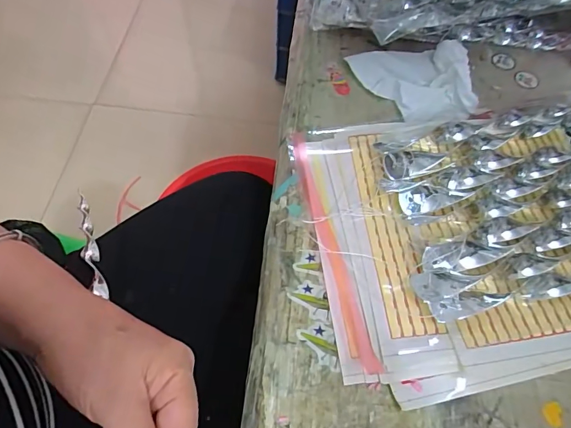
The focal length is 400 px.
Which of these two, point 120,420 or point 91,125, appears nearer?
point 120,420

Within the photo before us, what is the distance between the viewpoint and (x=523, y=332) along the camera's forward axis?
0.304 metres

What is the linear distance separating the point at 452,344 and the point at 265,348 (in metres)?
0.138

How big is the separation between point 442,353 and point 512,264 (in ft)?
0.311

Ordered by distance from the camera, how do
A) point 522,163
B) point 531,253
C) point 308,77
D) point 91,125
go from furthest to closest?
point 91,125
point 308,77
point 522,163
point 531,253

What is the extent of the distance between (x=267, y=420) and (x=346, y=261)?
129mm

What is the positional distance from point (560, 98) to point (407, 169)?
20.1 centimetres

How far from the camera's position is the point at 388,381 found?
29.1cm

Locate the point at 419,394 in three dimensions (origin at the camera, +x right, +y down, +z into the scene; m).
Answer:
(0.096, 0.129, 0.289)

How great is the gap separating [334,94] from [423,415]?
31.5 centimetres

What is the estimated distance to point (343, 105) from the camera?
1.407 feet

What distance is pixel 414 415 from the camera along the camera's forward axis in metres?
0.285

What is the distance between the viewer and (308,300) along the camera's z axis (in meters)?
0.323

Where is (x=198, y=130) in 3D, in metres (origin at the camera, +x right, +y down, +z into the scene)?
(-0.282, -0.269, 1.307)

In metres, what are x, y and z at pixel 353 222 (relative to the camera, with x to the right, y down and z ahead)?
(0.059, 0.007, 0.346)

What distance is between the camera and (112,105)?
4.222ft

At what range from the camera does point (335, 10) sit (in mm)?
466

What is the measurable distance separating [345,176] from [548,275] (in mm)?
181

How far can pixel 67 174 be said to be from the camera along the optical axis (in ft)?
4.392

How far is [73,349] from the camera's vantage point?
8.26 inches

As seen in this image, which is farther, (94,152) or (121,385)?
(94,152)

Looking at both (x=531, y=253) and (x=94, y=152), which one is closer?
(x=531, y=253)

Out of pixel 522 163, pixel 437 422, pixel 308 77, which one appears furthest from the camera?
pixel 308 77
